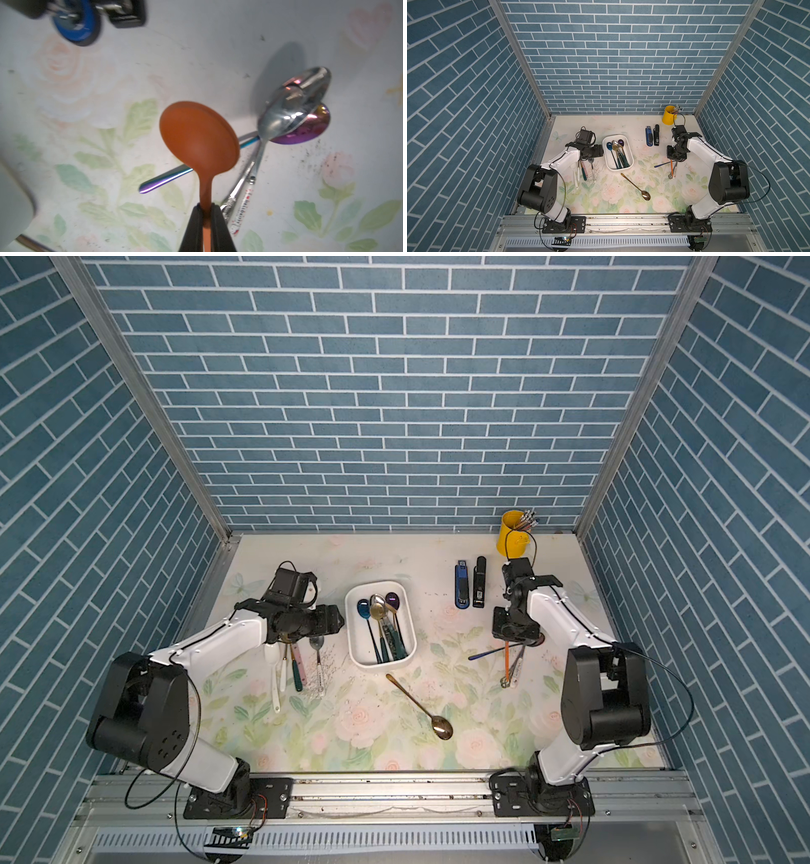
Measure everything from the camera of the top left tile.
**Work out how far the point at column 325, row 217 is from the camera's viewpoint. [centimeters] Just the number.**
17.5

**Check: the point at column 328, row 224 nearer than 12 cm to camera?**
No

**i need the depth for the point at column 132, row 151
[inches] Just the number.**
6.4

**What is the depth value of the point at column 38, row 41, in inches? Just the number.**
5.4

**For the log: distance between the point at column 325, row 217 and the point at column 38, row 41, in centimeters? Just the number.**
36.3

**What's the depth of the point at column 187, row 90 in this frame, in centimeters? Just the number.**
14.2

